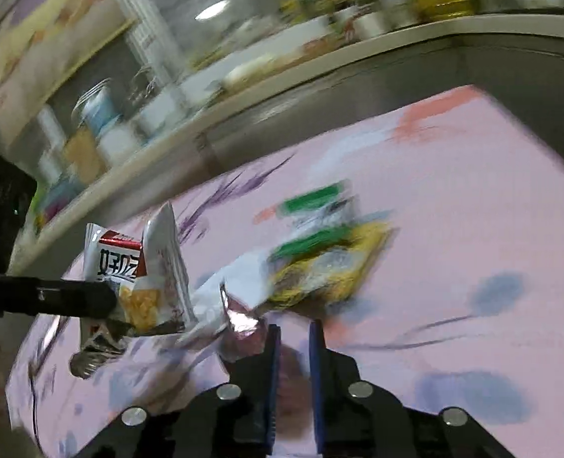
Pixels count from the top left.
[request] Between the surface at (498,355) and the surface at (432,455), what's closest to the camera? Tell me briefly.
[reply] Should be the surface at (432,455).
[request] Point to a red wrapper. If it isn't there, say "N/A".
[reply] (242,320)
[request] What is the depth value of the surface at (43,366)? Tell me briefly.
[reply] The camera is 37.7 cm from the surface at (43,366).
